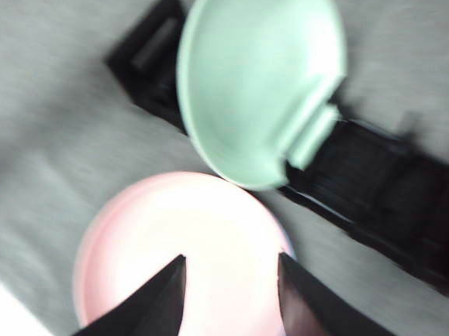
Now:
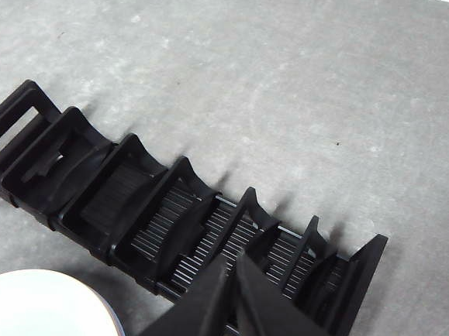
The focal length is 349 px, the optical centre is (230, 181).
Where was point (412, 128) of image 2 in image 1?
out of view
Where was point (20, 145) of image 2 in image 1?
[161, 54]
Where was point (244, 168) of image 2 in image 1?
[377, 94]
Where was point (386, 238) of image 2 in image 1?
out of view
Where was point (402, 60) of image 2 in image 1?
out of view
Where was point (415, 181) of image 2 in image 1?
out of view
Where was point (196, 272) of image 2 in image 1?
[333, 187]
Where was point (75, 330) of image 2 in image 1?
[224, 226]
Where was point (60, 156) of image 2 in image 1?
hidden
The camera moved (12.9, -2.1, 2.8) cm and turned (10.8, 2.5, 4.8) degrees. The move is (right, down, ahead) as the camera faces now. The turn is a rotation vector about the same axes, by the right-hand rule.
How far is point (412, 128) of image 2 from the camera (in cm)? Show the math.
In image 1: out of view, so can't triangulate
Depth ≈ 39.6 cm
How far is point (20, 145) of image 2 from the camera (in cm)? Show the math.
In image 1: (161, 54)
Lens distortion: small
Corrected for the turn = (161, 54) rotated by (-10.8, -2.5, -4.8) degrees = (141, 130)
Disparity in x = 141 − 20 = 121 px
Pixels from centre = 141 − 230 = -89 px
Depth = (focal length × move right − pixels from centre × move ahead) / disparity = (349 × 12.9 − (-89) × 2.8) / 121 = (4502.1 − (-249.2)) / 121 = 4751.3 / 121 = 39.3 cm
